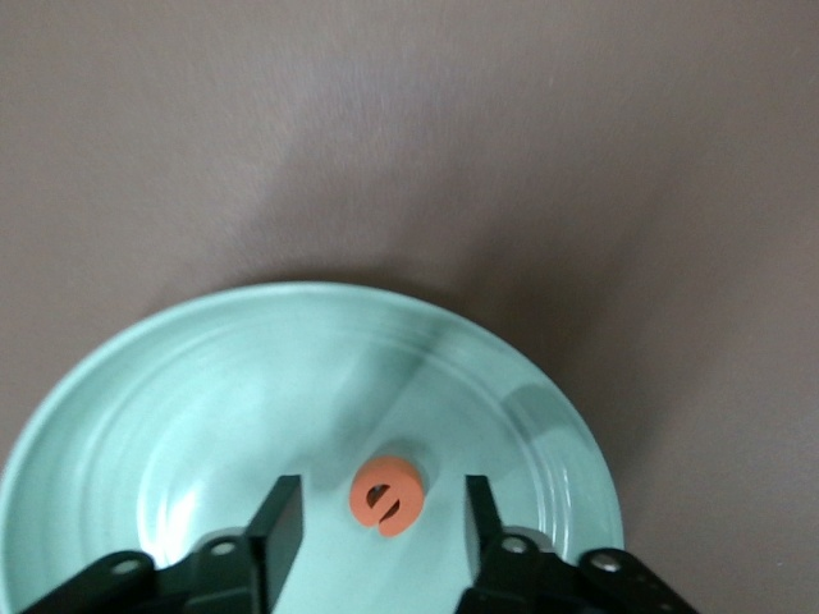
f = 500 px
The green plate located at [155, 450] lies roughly 3.1 inches from the fingertips.
